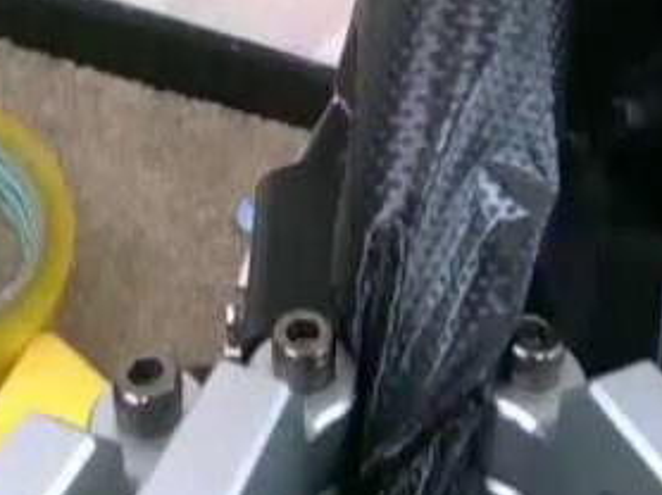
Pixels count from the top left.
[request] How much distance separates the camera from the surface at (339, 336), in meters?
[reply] 0.098 metres
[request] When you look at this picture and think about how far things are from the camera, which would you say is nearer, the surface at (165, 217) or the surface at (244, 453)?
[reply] the surface at (244, 453)
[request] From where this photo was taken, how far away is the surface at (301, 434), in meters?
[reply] 0.087 metres
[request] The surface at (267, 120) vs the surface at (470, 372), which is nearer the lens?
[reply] the surface at (470, 372)
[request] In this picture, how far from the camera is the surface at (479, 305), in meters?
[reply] 0.090 metres
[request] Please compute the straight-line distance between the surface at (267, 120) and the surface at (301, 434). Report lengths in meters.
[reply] 0.515 metres
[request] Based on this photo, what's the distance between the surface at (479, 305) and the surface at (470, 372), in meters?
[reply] 0.006 metres
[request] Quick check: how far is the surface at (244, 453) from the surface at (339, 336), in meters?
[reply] 0.025 metres
